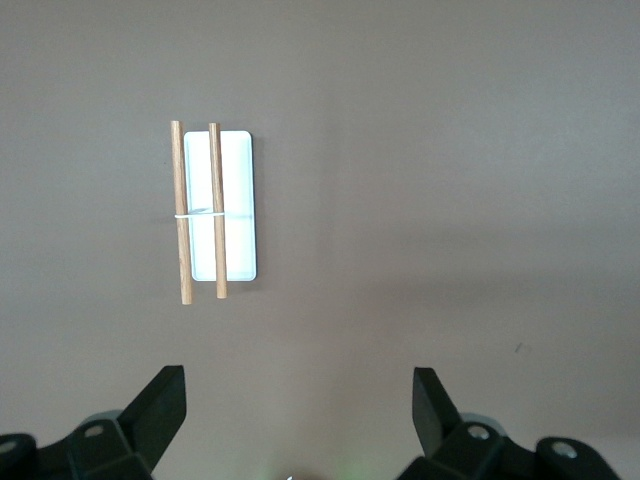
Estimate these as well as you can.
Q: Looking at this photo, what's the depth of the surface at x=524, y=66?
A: 60.0 centimeters.
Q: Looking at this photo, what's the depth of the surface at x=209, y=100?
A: 61.0 centimeters.
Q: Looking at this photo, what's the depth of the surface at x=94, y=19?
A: 59.5 centimeters.
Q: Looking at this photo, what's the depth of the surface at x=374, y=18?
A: 59.2 centimeters.
